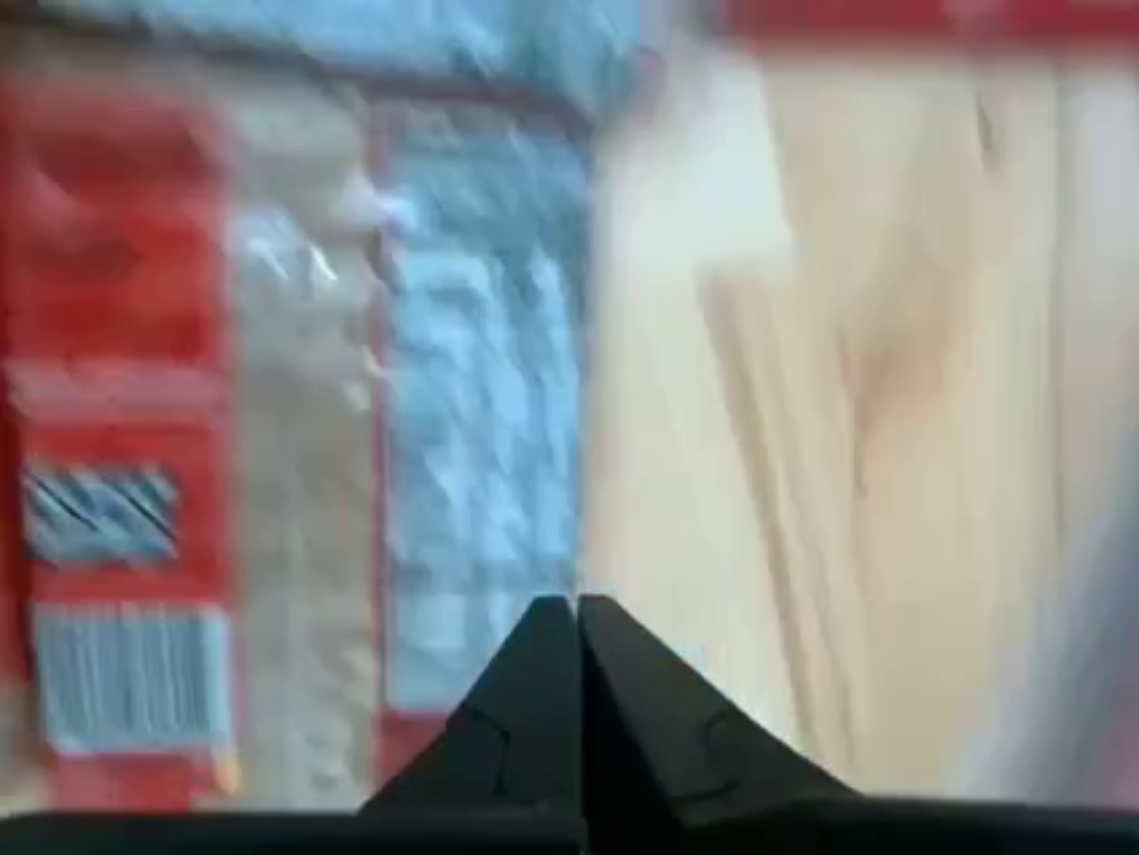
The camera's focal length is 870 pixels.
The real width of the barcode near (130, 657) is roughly thirty millimetres.
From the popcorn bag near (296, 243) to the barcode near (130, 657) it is seventy-three millimetres.
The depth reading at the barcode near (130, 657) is one hundred forty-five millimetres.
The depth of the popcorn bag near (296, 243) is one hundred thirty-five millimetres.
